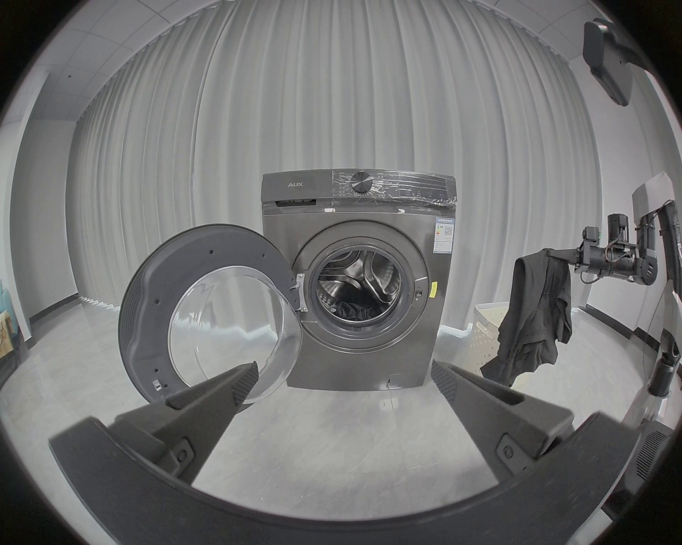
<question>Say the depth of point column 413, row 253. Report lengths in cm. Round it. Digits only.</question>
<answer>54</answer>
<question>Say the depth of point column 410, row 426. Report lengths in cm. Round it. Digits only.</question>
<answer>53</answer>
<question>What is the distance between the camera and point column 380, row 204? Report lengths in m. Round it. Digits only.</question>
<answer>0.50</answer>
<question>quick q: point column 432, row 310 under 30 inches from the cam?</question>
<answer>Yes.</answer>
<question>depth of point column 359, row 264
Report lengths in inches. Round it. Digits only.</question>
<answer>34</answer>
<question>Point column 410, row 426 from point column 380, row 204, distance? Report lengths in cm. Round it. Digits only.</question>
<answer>78</answer>
